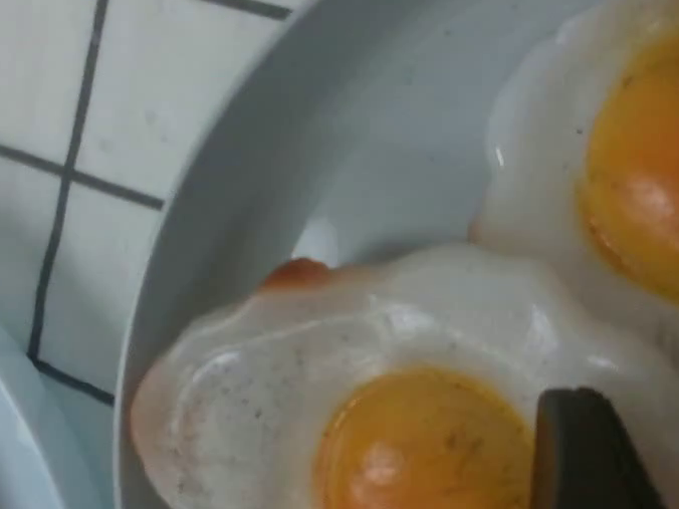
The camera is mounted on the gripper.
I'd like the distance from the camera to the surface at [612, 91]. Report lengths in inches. 5.2
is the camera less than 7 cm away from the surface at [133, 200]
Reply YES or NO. NO.
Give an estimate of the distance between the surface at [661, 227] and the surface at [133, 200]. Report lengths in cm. 9.9
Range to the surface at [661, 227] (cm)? 12.7
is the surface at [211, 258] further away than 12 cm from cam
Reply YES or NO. YES.
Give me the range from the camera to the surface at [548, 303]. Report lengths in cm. 13.3
